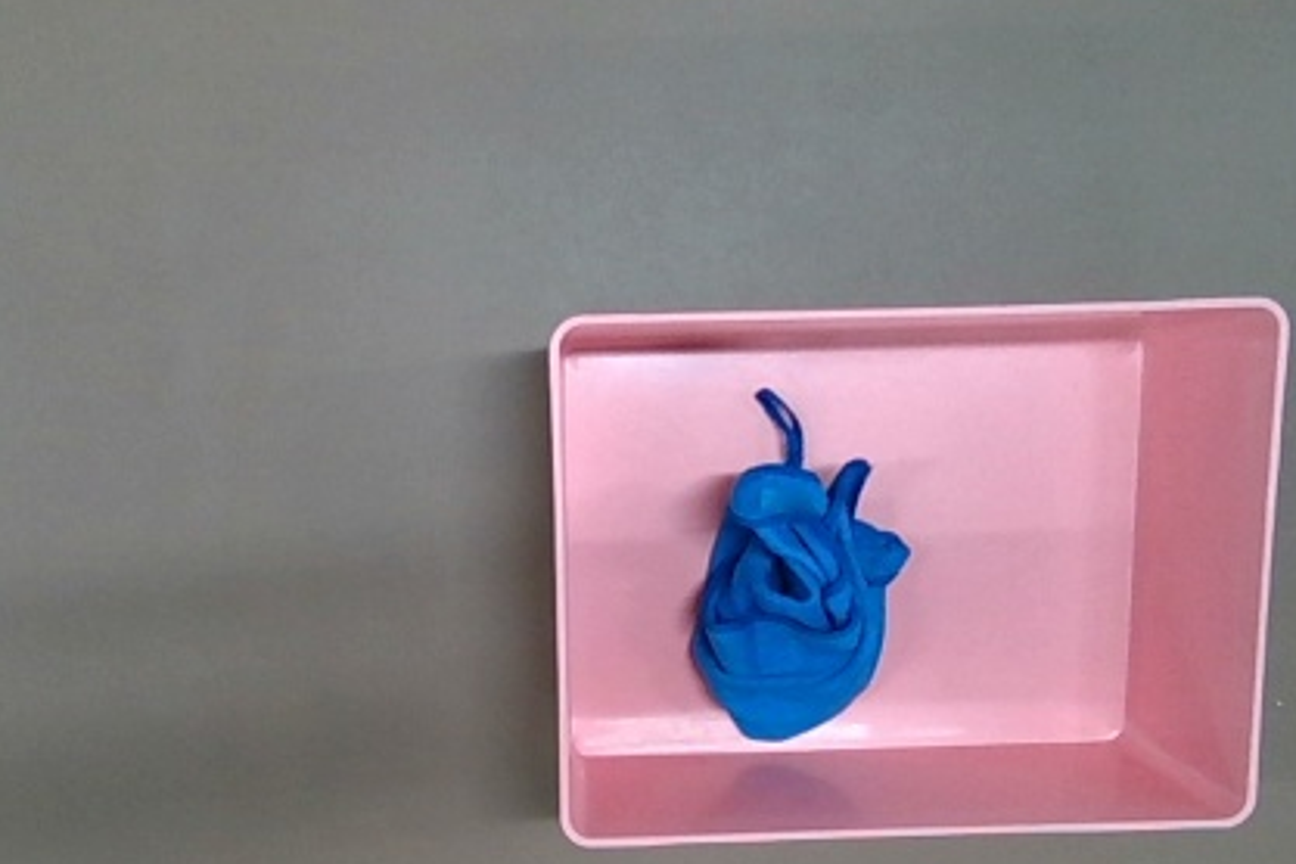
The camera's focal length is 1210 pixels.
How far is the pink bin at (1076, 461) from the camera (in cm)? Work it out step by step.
True span ≈ 33.4 cm
Opposite edges: (557, 583), (1269, 563)
Span in the image = sqrt((1269 - 557)^2 + (583 - 563)^2) = 712 px
Depth = focal length * true span / span in the image = 1210 * 33.4 / 712 = 56.8 cm
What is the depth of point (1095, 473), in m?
0.63
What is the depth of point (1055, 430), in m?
0.62
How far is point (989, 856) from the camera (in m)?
0.66
